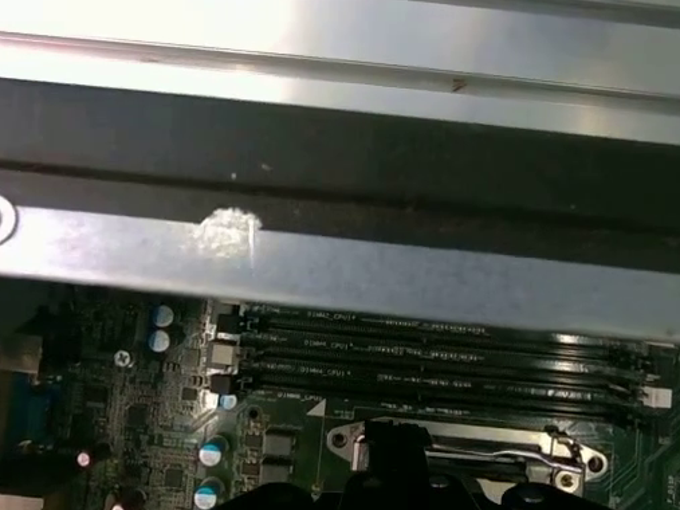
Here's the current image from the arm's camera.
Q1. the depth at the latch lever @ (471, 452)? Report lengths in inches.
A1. Approximately 7.5 in

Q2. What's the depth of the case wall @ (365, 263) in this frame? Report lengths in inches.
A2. Approximately 1.9 in

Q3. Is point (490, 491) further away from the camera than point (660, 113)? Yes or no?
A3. No

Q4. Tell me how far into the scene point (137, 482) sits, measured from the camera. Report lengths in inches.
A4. Approximately 7.8 in

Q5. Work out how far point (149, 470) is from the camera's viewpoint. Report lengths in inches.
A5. Approximately 7.8 in

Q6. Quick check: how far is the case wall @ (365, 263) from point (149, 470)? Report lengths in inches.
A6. Approximately 7.2 in

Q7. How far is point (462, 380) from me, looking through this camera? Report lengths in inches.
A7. Approximately 7.6 in

